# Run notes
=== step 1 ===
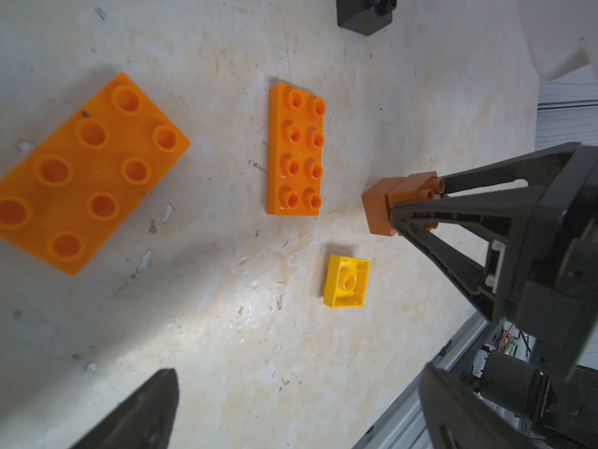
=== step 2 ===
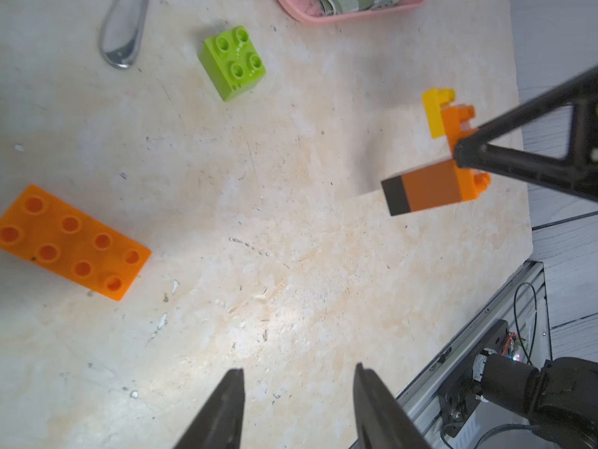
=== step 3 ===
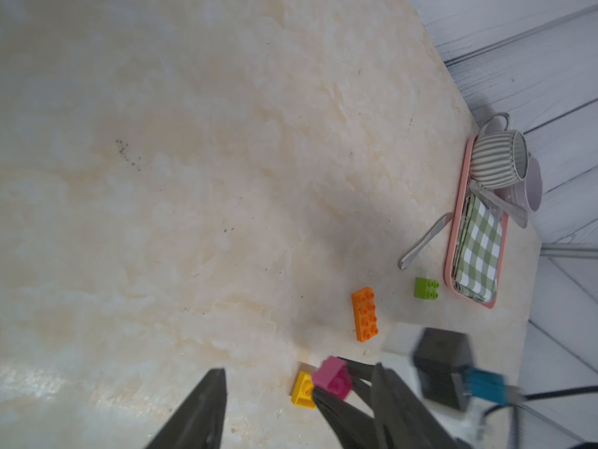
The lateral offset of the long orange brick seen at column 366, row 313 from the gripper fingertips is 98 mm to the right.
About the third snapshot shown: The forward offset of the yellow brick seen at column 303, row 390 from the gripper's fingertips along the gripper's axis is 127 mm.
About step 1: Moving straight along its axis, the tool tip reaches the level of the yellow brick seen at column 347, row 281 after 84 mm.
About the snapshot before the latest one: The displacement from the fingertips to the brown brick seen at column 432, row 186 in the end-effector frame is 104 mm to the right, 24 mm up and 128 mm forward.
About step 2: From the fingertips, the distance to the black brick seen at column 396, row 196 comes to 171 mm.
